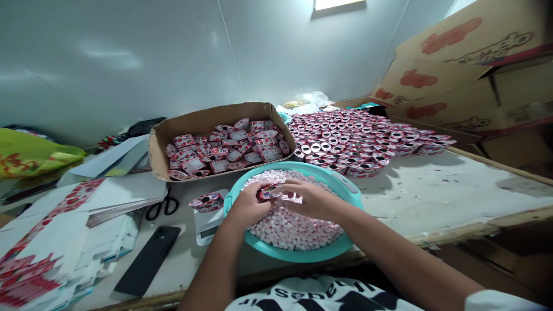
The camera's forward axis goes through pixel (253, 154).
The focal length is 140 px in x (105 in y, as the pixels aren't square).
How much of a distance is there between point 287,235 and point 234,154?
43.6cm

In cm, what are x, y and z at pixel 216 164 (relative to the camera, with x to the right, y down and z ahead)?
(-15.7, 5.7, 58.3)

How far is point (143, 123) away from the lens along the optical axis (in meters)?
1.025

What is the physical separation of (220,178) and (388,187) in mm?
586

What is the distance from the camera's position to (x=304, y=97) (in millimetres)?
1064

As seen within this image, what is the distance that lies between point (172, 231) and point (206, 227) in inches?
4.67

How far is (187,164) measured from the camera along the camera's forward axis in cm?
57.4

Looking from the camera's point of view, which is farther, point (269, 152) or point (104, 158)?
point (104, 158)

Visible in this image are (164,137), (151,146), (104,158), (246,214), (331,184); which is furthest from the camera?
(104,158)

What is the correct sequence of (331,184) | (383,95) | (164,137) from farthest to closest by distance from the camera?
(383,95), (164,137), (331,184)

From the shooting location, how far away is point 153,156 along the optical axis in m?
0.513

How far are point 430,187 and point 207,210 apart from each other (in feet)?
2.210

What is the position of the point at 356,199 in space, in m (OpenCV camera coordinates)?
(0.232, 0.135, 0.307)

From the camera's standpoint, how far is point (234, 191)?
1.285 feet

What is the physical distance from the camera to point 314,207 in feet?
0.805

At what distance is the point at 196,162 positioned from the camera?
576 millimetres

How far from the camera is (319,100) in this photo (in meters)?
0.991

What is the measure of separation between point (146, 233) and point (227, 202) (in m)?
0.316

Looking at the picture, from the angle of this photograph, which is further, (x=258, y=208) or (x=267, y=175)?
(x=267, y=175)

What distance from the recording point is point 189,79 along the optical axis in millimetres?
1411

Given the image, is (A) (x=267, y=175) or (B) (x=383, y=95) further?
(B) (x=383, y=95)

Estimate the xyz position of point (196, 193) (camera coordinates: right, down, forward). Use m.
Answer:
(-0.230, 0.212, 0.549)

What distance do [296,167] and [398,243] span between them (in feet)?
0.935
